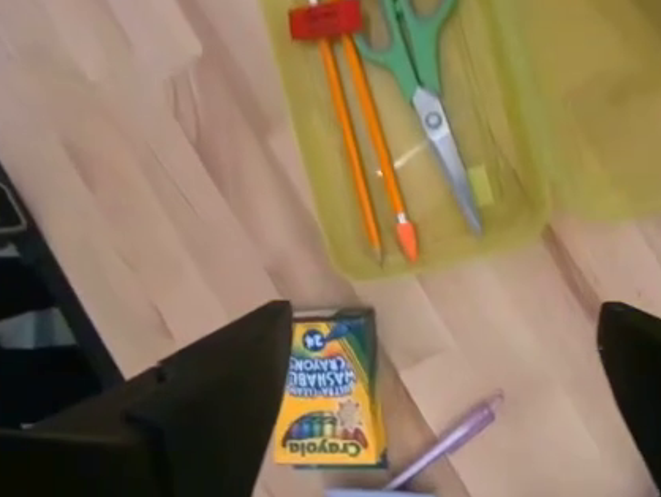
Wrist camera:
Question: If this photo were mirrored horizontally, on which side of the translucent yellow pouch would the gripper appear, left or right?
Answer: right

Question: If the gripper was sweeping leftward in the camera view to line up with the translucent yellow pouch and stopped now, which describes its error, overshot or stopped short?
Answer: overshot

